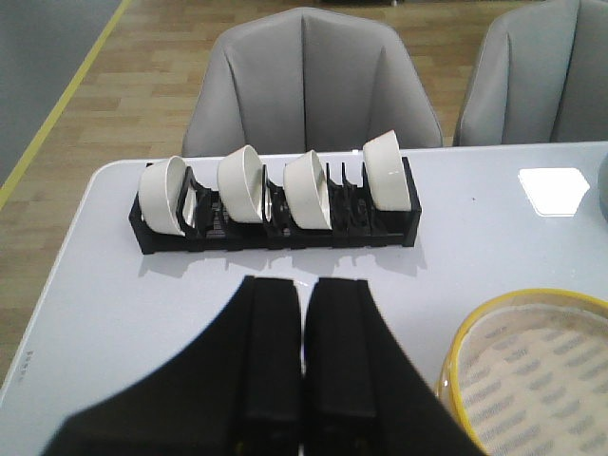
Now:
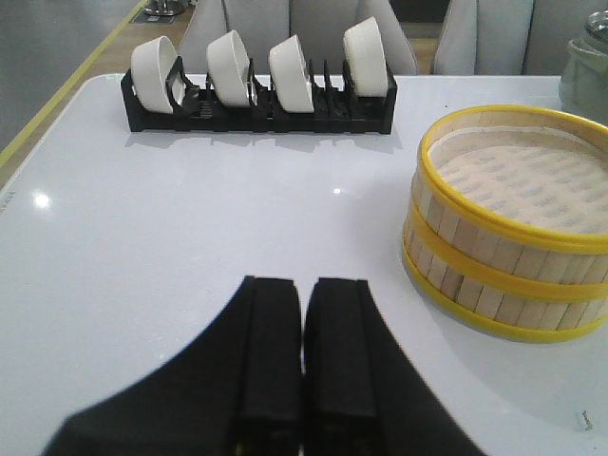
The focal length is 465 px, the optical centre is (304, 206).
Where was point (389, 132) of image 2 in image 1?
[412, 245]
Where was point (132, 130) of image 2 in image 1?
[144, 252]
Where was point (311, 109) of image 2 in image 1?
[327, 226]
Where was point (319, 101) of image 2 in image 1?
[337, 206]
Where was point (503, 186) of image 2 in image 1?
[537, 401]
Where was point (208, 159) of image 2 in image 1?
[223, 291]
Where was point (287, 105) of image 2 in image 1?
[302, 224]
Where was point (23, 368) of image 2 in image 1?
out of view
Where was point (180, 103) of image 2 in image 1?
[190, 221]
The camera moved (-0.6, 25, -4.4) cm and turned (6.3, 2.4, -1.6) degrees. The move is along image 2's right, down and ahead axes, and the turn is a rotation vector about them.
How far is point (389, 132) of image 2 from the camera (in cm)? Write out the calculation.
In image 1: (412, 245)
Lens distortion: small
Corrected for the turn = (412, 245) rotated by (-6.3, -2.4, 1.6) degrees = (391, 299)
Shift in y = 299 - 132 = 167 px
Pixels from centre = 299 - 206 = 93 px
Depth = (focal length * move down - pixels from centre * move ahead) / shift = (465 * 25 - 93 * (-4.4)) / 167 = (11625 - (-409.2)) / 167 = 12034.2 / 167 = 72.1 cm
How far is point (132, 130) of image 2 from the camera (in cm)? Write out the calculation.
In image 1: (144, 252)
Lens distortion: small
Corrected for the turn = (144, 252) rotated by (-6.3, -2.4, 1.6) degrees = (117, 301)
Shift in y = 301 - 130 = 171 px
Pixels from centre = 301 - 206 = 95 px
Depth = (focal length * move down - pixels from centre * move ahead) / shift = (465 * 25 - 95 * (-4.4)) / 171 = (11625 - (-418)) / 171 = 12043 / 171 = 70.4 cm
